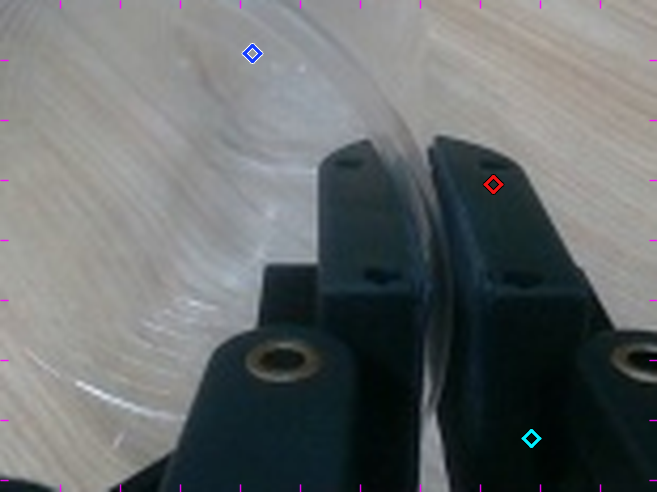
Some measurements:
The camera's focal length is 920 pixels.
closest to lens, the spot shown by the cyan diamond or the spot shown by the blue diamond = spot shown by the cyan diamond
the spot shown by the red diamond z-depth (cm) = 9.8
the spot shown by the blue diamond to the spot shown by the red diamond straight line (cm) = 9.5
